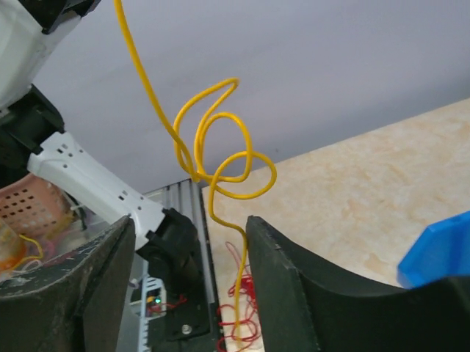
Question: Is the target, the blue bin @ (463, 246), left or right of where the fingers are? Return JSON.
Answer: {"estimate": "right"}

Question: Robot self-check: advance 6 cm in gripper direction; still short of the blue bin @ (463, 246)? Return JSON.
Answer: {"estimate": true}

